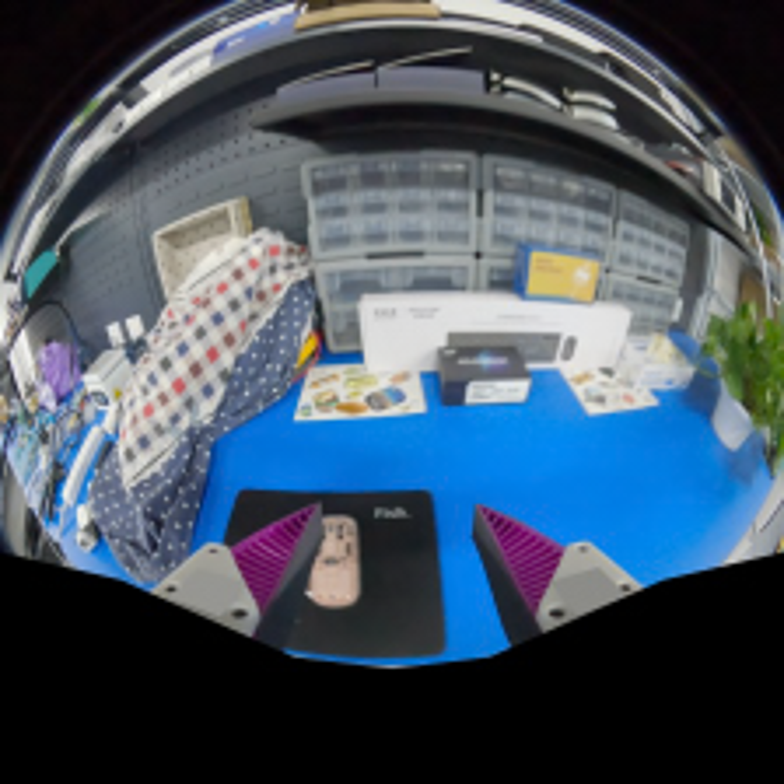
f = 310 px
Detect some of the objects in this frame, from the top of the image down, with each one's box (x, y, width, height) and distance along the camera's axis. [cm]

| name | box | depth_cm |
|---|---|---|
| clear plastic storage drawer | [301, 150, 179, 112] | 43.2 |
| clear plastic storage drawer | [483, 158, 133, 101] | 41.2 |
| checkered cloth | [119, 231, 193, 259] | 38.5 |
| yellow box | [525, 252, 77, 49] | 43.1 |
| clear plastic storage drawer | [315, 256, 161, 98] | 52.4 |
| clear plastic storage drawer | [476, 259, 38, 31] | 50.1 |
| checkered cloth | [91, 280, 224, 304] | 41.3 |
| white keyboard box | [360, 294, 270, 77] | 51.1 |
| small black box | [438, 346, 94, 60] | 46.2 |
| sticker sheet | [294, 364, 133, 56] | 53.6 |
| sticker sheet | [564, 371, 94, 45] | 48.3 |
| black mouse pad | [224, 490, 220, 168] | 24.5 |
| purple object | [476, 508, 88, 108] | 9.6 |
| purple object | [231, 508, 87, 104] | 9.7 |
| pink computer mouse | [304, 514, 56, 95] | 26.6 |

